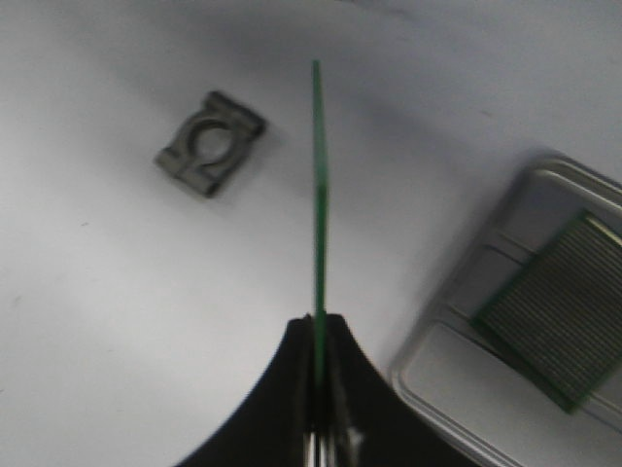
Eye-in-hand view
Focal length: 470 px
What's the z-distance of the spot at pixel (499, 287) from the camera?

Approx. 21.6 centimetres.

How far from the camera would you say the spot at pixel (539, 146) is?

Approx. 22.9 centimetres.

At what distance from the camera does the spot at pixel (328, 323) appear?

Approx. 10.9 centimetres.

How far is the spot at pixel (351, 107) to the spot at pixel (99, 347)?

Approx. 17.7 centimetres.

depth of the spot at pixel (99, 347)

Approx. 24.1 centimetres.

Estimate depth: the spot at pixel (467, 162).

Approx. 23.2 centimetres.

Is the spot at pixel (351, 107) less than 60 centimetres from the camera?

Yes.

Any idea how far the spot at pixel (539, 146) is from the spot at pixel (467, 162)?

Approx. 3.4 centimetres.

